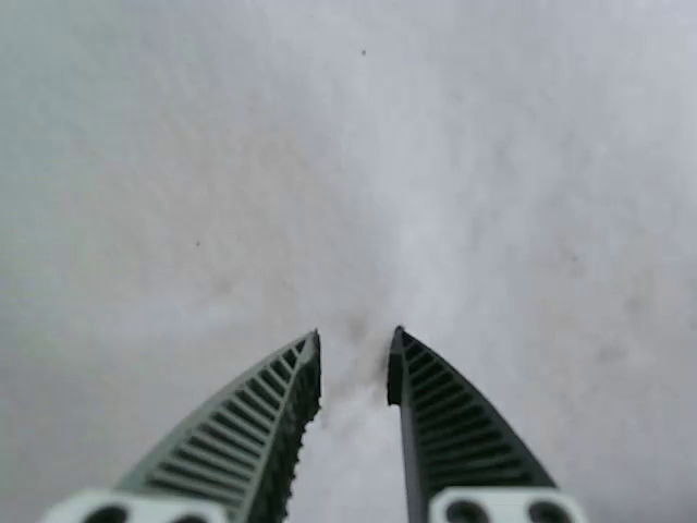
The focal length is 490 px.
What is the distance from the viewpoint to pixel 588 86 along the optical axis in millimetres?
111

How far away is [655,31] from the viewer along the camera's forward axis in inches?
4.26

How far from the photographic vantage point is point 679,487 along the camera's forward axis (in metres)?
0.135

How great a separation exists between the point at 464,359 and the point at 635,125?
2.65 inches

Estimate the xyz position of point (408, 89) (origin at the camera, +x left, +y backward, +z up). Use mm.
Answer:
(-17, -114, 38)

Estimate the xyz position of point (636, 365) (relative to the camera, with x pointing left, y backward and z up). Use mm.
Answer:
(-76, -127, -28)

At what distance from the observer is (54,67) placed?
0.371 ft

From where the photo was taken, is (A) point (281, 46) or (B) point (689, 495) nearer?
(A) point (281, 46)

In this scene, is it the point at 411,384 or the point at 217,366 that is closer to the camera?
the point at 411,384

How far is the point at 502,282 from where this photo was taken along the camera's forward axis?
0.401 ft

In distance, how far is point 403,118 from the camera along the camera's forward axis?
0.377ft

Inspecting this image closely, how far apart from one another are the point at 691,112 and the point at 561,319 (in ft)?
0.181

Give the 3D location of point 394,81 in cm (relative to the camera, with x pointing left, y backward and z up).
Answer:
(-1.3, -11.4, 4.0)

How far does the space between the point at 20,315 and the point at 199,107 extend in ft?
0.234

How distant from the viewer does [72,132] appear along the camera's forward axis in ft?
0.383

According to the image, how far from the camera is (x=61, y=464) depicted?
138 mm

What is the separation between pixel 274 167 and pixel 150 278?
42 mm

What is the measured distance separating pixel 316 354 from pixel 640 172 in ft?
0.282

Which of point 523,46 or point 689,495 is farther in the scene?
point 689,495

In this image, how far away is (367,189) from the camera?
119 mm

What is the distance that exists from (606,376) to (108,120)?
0.138 metres
